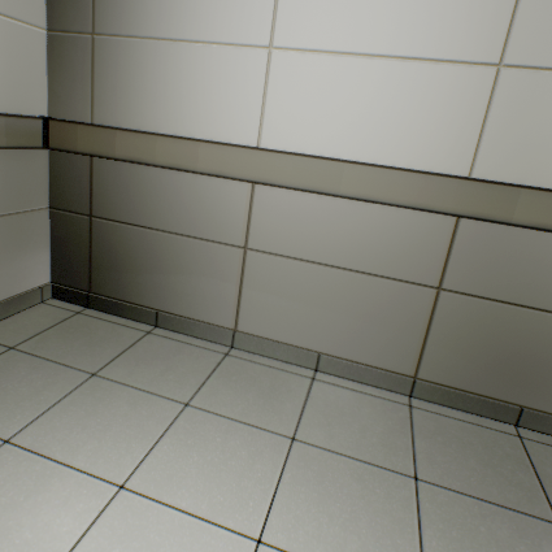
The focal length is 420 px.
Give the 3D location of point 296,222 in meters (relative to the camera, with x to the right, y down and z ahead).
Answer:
(0.10, -0.28, 2.15)

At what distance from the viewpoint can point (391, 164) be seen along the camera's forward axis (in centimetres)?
196

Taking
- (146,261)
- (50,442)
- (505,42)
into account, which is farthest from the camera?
(146,261)

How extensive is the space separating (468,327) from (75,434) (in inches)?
71.7

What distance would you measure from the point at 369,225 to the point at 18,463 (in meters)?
1.76

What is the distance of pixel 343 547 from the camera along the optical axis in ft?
4.53

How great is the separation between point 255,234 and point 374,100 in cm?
87

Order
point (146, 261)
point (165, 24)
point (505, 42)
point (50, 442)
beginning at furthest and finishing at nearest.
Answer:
point (146, 261)
point (165, 24)
point (505, 42)
point (50, 442)

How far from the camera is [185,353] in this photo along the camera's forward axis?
7.57 feet

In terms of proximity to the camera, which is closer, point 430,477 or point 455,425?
point 430,477

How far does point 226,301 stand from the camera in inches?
94.0

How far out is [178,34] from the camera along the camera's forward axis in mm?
2020

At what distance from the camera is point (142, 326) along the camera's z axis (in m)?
2.52

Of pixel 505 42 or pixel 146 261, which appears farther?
pixel 146 261

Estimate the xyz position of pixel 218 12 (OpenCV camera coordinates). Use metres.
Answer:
(-0.28, -1.28, 1.95)

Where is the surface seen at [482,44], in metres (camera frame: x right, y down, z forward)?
(0.86, -0.97, 1.74)

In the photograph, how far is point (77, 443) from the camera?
5.22ft

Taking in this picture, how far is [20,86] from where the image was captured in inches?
83.1

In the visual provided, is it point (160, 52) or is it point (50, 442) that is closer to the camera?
point (50, 442)

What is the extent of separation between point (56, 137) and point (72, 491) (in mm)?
1869

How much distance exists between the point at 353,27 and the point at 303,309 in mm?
1383

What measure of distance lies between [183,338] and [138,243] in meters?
0.63

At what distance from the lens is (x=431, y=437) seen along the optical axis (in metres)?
1.97
